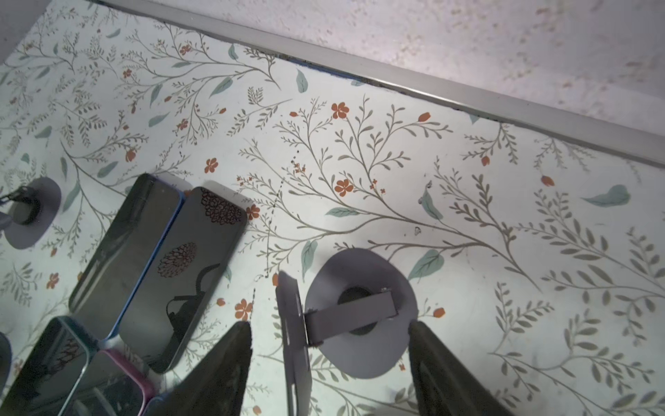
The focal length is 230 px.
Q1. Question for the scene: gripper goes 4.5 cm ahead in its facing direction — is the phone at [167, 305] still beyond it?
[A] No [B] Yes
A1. [B] Yes

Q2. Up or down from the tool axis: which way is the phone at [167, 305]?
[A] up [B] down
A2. [B] down

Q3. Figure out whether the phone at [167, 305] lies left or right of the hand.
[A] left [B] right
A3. [A] left

